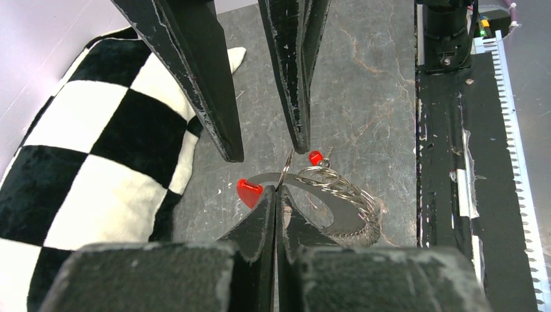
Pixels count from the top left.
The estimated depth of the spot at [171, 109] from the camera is 573 mm.
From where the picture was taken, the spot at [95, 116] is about 509 mm away.
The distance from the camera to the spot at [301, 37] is 87 mm.
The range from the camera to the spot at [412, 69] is 512 mm.
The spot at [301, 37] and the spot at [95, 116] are 546 mm apart.
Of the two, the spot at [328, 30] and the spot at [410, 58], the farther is the spot at [328, 30].
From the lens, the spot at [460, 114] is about 437 mm away.
